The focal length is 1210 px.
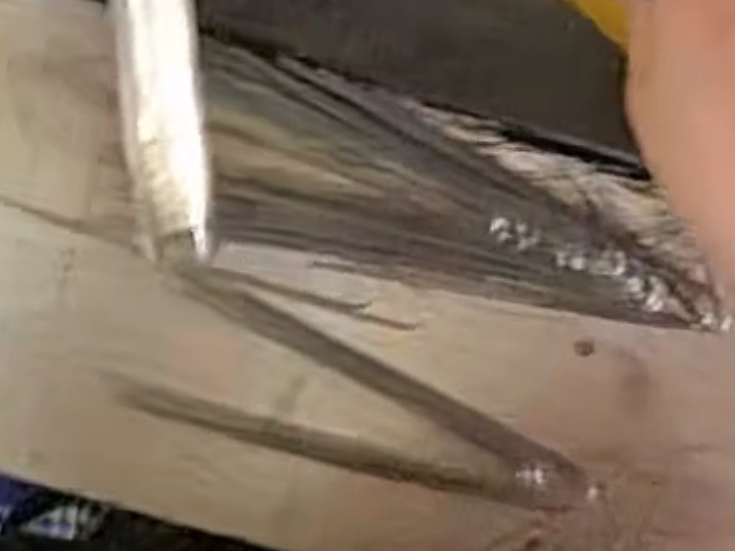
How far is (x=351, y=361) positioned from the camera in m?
0.422

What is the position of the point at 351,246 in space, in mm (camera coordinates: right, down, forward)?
(-5, -10, 420)

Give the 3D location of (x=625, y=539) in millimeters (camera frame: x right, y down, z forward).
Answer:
(90, 92, 425)

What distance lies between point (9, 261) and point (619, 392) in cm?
21.4

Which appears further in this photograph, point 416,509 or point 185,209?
point 416,509

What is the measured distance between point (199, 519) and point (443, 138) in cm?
15.3

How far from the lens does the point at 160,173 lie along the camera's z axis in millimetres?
297

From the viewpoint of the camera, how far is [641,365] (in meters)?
0.422

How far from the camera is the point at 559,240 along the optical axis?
16.31 inches

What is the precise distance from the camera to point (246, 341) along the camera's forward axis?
425 millimetres

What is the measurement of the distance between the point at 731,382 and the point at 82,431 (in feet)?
0.738

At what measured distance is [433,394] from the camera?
420 millimetres

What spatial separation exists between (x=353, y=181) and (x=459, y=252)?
44 mm

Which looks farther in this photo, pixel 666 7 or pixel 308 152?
pixel 308 152

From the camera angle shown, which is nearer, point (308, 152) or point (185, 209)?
point (185, 209)

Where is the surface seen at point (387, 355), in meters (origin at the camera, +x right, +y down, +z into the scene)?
(0.008, 0.027, 0.421)

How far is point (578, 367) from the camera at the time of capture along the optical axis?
1.374 feet

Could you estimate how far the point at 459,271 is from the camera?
0.416 metres

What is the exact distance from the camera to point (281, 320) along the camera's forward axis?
1.389 feet

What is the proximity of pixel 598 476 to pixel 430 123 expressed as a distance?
136mm

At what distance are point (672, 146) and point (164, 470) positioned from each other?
20.6 cm
